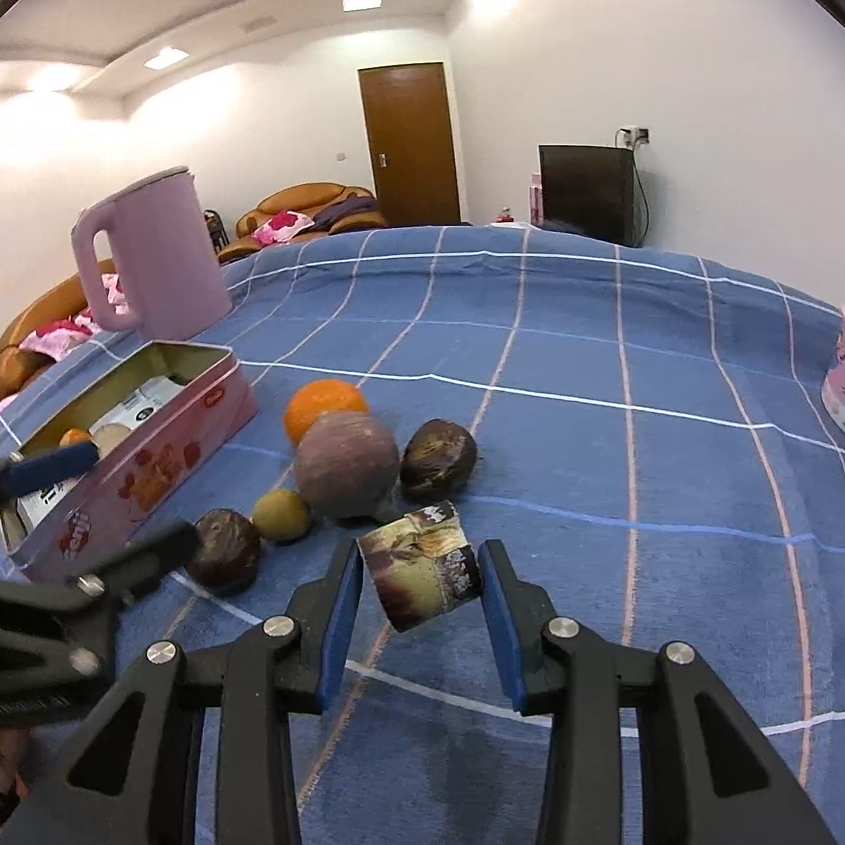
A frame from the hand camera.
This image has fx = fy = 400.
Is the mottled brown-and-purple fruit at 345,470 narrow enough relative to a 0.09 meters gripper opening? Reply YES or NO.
YES
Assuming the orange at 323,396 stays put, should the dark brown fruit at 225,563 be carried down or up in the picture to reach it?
up
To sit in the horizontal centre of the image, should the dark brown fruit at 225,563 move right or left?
right
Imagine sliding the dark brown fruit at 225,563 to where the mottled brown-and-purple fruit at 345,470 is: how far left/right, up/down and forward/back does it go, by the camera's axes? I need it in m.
right: 0.052, up: 0.040 and forward: 0.007
